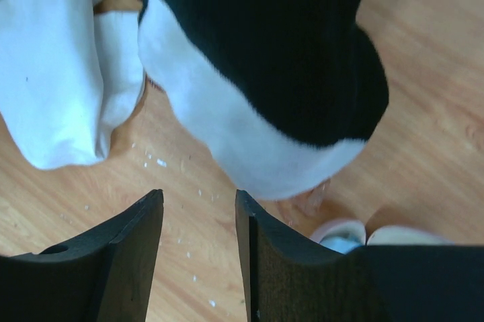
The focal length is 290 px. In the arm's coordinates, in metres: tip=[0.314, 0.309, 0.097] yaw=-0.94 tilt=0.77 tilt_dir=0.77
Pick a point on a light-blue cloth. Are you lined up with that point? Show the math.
Light-blue cloth: at (337, 243)
Where the gripper would land if lowered vertically: (216, 174)
Error right in the image ≈ 0.088 m
Error up in the image ≈ -0.044 m
Image right, in the arm's axes = (cos(yaw), sin(yaw)) = (cos(-0.94), sin(-0.94)) = (0.590, -0.808)
Image up, in the arm's axes = (-sin(yaw), cos(yaw)) = (0.808, 0.590)
Move = error right × image right + error up × image up = 0.088 × (0.590, -0.808) + (-0.044) × (0.808, 0.590) = (0.016, -0.097) m
New position = tip + move = (0.314, 0.309) + (0.016, -0.097) = (0.330, 0.212) m
Distance to move = √(0.016² + (-0.097)²) = 0.098 m
Lined up (within 0.02 m)? 0.098 ≥ 0.02, so no
